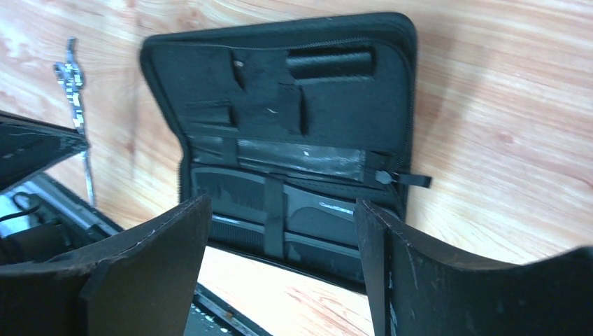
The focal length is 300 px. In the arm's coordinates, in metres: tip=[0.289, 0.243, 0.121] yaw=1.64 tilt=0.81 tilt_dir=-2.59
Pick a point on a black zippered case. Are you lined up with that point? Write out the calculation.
Black zippered case: pixel (284, 94)
Where the gripper would land, going straight down: (341, 169)
Error right in the picture: about -0.034 m
Error up in the picture: about 0.056 m
Picture right, in the arm's axes = (cos(yaw), sin(yaw)) = (cos(1.64), sin(1.64)) = (-0.069, 0.998)
Picture up, in the arm's axes = (-sin(yaw), cos(yaw)) = (-0.998, -0.069)
Move = error right * picture right + error up * picture up = -0.034 * (-0.069, 0.998) + 0.056 * (-0.998, -0.069) = (-0.054, -0.038) m
Target = tip + move = (0.289, 0.243) + (-0.054, -0.038) = (0.235, 0.205) m
Length of the move = sqrt((-0.054)^2 + (-0.038)^2) = 0.066 m
Lined up (within 0.02 m)? 0.066 >= 0.02, so no
